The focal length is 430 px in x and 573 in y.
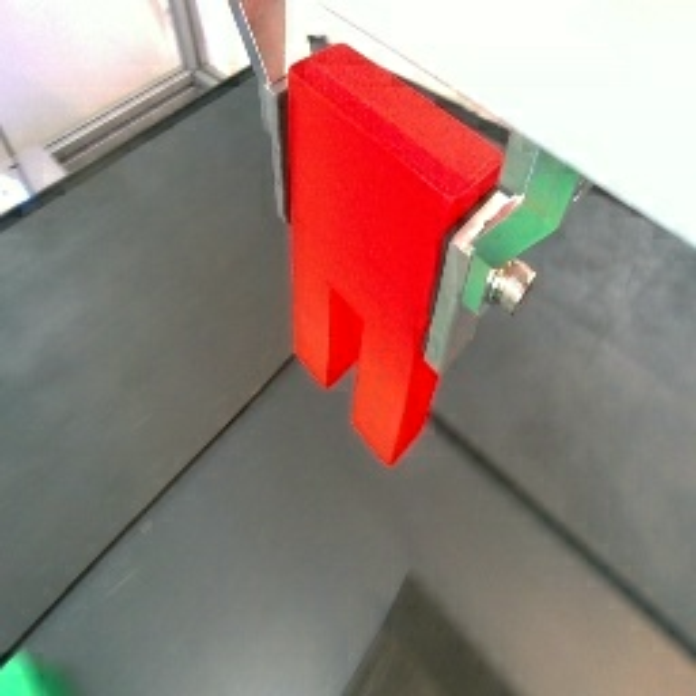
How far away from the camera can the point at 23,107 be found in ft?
2.44

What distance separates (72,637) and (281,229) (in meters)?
0.34

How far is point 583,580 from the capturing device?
1.156 ft

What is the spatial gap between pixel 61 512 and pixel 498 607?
0.37 meters

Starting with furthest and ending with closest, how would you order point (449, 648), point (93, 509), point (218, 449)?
point (218, 449)
point (93, 509)
point (449, 648)

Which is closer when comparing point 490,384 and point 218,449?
point 490,384

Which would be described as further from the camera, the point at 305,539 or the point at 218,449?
the point at 218,449

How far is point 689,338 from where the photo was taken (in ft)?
1.07

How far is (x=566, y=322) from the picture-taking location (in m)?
0.37

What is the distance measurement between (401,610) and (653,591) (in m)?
0.20

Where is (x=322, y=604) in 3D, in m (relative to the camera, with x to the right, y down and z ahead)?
(-0.015, 0.158, 0.351)

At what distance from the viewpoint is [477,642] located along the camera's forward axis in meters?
0.33

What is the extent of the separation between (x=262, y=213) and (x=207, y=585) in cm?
27.5

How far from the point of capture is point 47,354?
0.35 metres

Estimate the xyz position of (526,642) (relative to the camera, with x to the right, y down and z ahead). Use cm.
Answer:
(14.7, 17.3, 33.2)

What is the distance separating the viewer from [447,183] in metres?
0.11

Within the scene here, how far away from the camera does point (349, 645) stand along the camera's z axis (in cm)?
33.6

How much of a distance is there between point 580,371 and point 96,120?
2.786 ft

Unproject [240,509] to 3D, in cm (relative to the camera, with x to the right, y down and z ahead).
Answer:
(-9.1, 11.0, 39.2)

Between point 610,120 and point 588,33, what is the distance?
1.0 cm

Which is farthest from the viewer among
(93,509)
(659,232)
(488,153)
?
(93,509)

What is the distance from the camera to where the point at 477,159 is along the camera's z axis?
0.368 feet

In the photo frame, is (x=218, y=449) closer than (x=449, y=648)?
No
